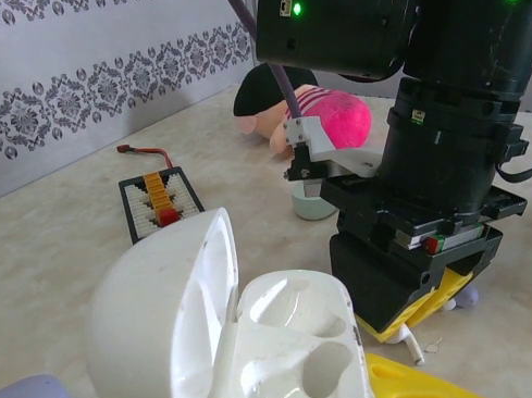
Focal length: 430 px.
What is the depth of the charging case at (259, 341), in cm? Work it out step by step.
Physical size: about 3.9 cm
Edges: (88, 340), (360, 342)
Size in the image = sqrt((360 - 88)^2 + (342 - 340)^2) = 272 px
Depth = focal length * physical size / size in the image = 430 * 3.9 / 272 = 6.2 cm
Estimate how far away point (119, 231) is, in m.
0.404
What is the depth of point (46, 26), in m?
0.490
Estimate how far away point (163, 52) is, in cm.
64.1
